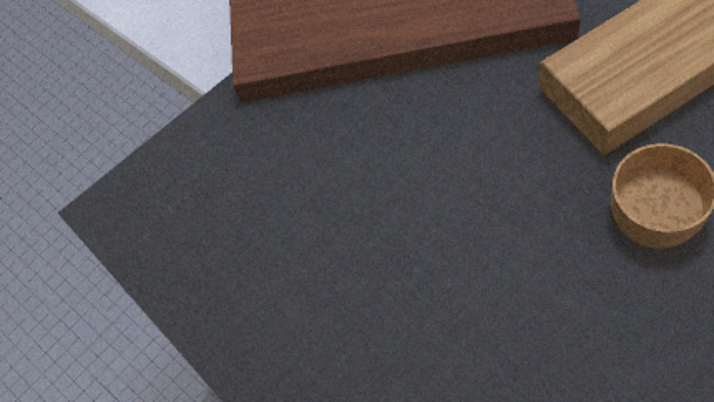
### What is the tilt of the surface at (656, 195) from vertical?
Approx. 90°

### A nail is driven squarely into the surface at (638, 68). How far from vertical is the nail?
Approx. 0°

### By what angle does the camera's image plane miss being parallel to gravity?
Approx. 59°

